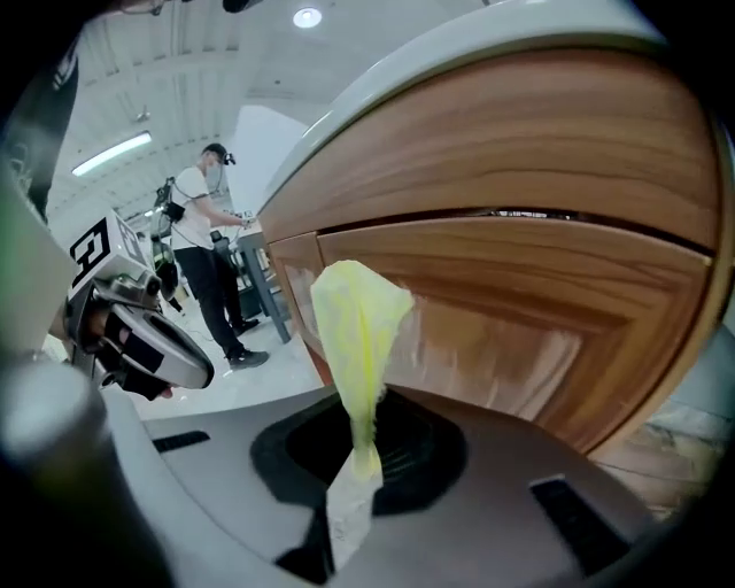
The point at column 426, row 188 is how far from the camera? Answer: Around 79 millimetres.
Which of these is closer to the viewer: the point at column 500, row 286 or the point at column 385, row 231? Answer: Closer: the point at column 500, row 286
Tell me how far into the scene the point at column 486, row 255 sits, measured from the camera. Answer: Roughly 72 millimetres.
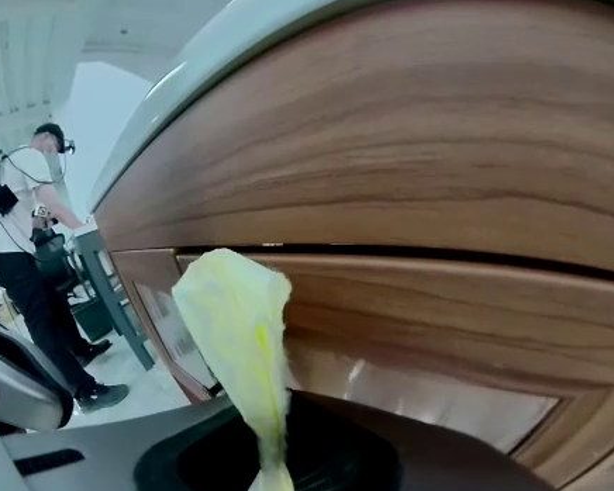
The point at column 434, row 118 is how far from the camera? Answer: Around 47 millimetres.
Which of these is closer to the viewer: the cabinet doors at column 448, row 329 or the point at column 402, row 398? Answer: Closer: the cabinet doors at column 448, row 329
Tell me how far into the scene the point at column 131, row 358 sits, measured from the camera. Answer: Roughly 894 millimetres.
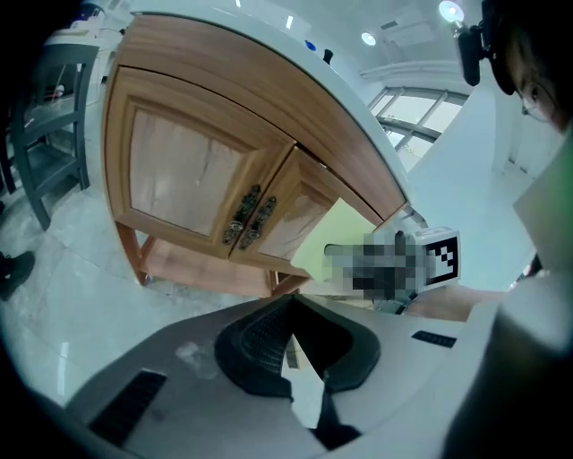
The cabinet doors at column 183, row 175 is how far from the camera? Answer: Around 161 millimetres.
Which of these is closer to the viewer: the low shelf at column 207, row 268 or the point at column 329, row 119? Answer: Closer: the point at column 329, row 119
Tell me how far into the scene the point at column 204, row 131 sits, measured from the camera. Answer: Roughly 128 millimetres.
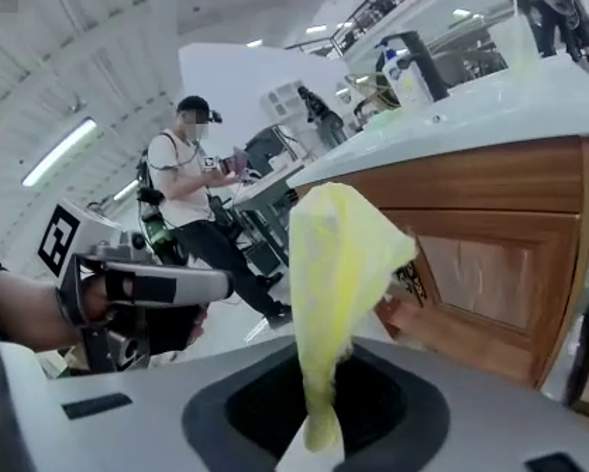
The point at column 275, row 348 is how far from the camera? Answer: Around 91 millimetres.
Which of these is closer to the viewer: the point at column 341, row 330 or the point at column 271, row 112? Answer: Closer: the point at column 341, row 330
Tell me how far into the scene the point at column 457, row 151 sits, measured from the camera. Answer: Roughly 164 millimetres.
